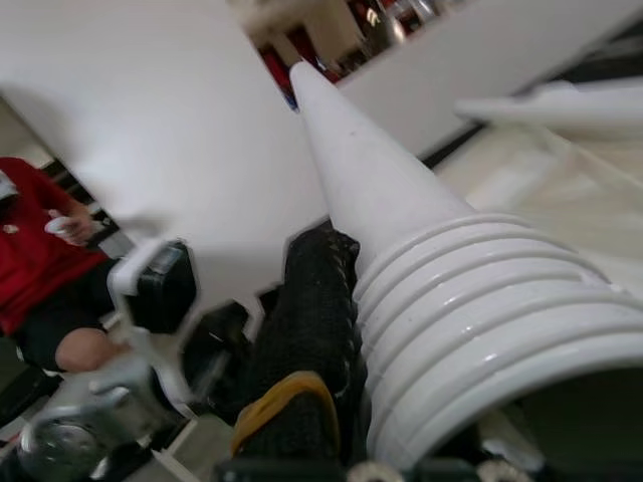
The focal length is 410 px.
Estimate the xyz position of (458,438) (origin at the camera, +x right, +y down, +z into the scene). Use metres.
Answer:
(0.022, 0.033, 0.064)

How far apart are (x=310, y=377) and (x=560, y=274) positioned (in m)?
0.049

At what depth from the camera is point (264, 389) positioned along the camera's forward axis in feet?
0.215

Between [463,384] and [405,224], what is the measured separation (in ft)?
0.111

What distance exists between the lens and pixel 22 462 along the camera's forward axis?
27.7cm

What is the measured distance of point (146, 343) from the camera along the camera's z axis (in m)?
0.218

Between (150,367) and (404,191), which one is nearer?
(404,191)

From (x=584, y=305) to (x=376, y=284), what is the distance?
1.39 inches

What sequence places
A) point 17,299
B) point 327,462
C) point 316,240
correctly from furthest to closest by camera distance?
point 17,299 → point 316,240 → point 327,462

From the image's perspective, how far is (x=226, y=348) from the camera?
25.5cm

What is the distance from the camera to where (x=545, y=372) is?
0.061 metres

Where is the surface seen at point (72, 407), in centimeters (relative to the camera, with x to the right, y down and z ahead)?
(-16.4, 11.5, 26.7)

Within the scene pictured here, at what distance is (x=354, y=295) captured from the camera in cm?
7.2

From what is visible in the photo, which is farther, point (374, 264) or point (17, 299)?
point (17, 299)

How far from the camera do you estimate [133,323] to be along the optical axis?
0.212 meters

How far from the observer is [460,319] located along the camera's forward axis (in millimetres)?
69

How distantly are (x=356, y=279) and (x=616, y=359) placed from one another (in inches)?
1.71
